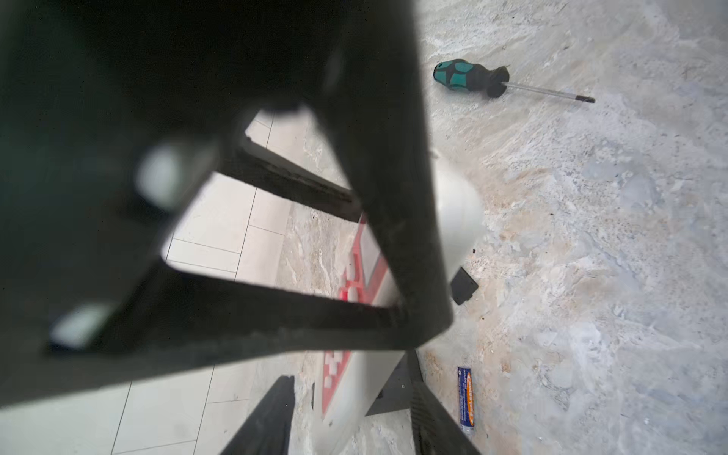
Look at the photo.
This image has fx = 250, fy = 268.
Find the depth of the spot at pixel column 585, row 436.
14.9 cm.
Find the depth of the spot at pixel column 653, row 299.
14.2 cm.
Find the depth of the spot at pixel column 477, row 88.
25.0 cm.
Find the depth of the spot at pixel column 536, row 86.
21.8 cm.
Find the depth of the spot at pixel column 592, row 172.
17.5 cm.
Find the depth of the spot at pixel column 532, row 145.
20.9 cm.
